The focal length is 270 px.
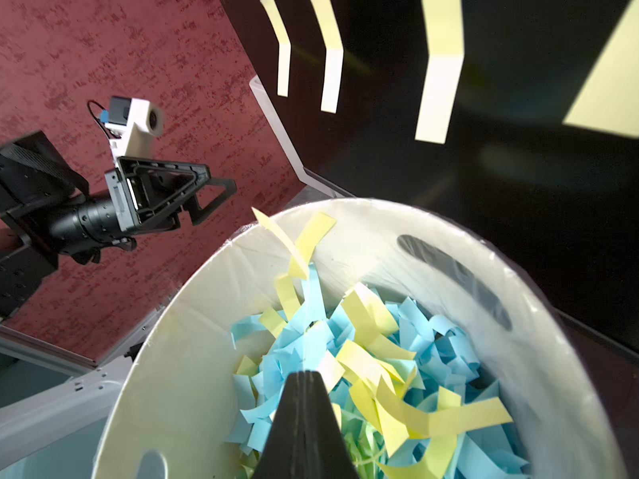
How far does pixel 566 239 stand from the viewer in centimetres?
17.4

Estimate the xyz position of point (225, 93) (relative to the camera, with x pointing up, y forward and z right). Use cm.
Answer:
(32.2, 61.5, -22.3)

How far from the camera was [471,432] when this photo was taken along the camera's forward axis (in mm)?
174

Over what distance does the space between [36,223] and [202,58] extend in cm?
45.7

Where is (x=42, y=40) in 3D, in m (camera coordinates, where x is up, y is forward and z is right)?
(0.313, 0.414, -0.469)

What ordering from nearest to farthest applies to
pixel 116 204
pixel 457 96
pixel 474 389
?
pixel 457 96 < pixel 474 389 < pixel 116 204

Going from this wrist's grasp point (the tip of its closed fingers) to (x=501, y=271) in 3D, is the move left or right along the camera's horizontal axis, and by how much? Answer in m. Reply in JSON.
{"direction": "right", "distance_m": 0.097}

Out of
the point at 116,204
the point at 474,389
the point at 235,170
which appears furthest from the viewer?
the point at 235,170

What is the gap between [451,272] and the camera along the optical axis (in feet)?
0.639

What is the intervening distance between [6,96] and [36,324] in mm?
453

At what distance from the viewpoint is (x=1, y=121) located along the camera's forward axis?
42.0 cm

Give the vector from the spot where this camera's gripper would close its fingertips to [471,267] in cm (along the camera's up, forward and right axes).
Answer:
(3.4, 7.0, 9.6)

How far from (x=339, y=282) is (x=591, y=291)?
189 millimetres

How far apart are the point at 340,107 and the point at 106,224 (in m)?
0.281

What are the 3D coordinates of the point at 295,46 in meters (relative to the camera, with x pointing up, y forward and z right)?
(0.164, 0.240, -0.022)

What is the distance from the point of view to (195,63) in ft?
1.826

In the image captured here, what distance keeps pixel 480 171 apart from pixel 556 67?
7.1cm

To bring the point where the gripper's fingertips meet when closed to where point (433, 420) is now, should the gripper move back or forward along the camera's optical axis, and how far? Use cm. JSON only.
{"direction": "forward", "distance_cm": 7.1}

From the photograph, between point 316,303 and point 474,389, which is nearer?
point 474,389

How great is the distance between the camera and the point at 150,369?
206 millimetres

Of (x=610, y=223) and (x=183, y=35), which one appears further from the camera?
(x=183, y=35)

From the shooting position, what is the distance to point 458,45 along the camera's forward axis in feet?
0.462

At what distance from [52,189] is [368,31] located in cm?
33.2

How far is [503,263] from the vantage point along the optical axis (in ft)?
0.462

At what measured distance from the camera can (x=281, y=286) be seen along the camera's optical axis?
29.0 centimetres

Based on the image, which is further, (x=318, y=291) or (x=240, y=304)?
(x=318, y=291)

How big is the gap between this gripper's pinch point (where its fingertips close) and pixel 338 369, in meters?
0.120
